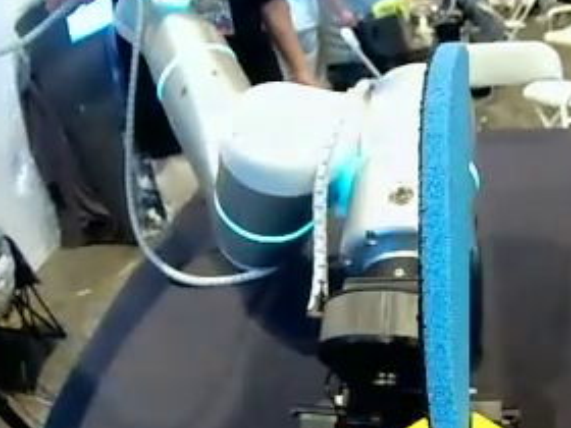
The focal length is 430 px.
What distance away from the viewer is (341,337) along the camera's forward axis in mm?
186

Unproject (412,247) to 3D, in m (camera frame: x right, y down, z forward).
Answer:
(0.077, 0.020, 0.253)

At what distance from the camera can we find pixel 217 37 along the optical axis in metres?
0.479

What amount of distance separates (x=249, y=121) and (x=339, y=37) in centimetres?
261.6

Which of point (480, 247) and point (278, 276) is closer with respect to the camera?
point (480, 247)

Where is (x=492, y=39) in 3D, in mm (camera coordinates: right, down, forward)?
(1480, -1409, 2869)

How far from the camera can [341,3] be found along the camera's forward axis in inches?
101.11

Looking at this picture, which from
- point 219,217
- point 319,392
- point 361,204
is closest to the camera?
point 361,204

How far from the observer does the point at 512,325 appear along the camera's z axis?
32.4 cm

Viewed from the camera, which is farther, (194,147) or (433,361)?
(194,147)

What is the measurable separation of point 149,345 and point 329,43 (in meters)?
2.657

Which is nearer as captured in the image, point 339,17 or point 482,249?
point 482,249

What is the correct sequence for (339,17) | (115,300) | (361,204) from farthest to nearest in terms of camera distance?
1. (339,17)
2. (115,300)
3. (361,204)

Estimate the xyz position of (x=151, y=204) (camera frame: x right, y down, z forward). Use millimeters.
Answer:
(-824, -69, 2525)

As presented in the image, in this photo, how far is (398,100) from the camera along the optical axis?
323 millimetres

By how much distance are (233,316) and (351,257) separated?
0.739 feet

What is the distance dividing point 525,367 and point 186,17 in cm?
53.6

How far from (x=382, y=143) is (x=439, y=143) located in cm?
22.6

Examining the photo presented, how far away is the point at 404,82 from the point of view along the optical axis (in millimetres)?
335

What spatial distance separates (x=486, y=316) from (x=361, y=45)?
250.4cm

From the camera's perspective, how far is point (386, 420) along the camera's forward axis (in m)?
0.219

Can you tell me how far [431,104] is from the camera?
82 mm

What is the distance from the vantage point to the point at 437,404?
0.254 ft
